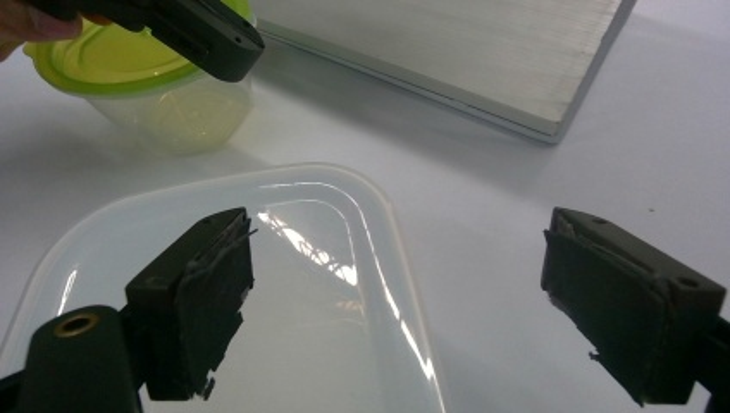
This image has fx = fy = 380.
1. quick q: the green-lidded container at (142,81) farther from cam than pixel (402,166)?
no
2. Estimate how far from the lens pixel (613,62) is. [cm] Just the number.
24.0
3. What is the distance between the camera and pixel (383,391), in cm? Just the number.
14.7
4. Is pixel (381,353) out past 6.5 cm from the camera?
yes
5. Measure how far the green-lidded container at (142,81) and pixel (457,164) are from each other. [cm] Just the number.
15.8
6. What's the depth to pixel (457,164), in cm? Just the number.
20.5
